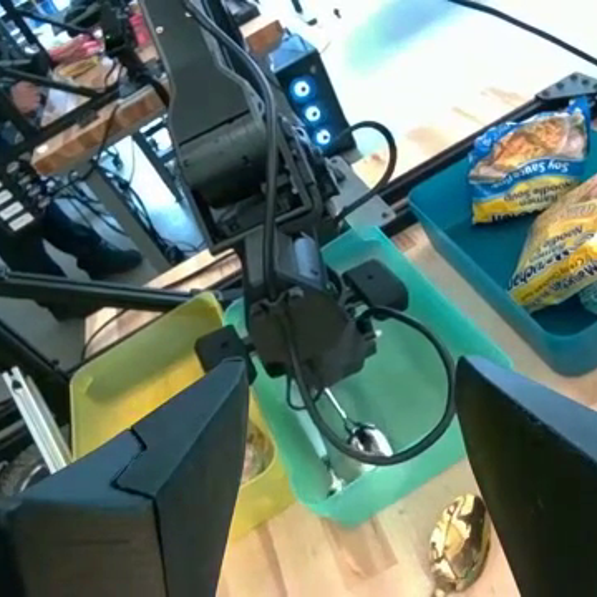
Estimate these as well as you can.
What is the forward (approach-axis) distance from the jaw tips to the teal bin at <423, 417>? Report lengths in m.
0.303
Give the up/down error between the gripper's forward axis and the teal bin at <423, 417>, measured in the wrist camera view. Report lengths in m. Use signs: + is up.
-0.205
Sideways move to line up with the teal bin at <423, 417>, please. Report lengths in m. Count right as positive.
+0.086
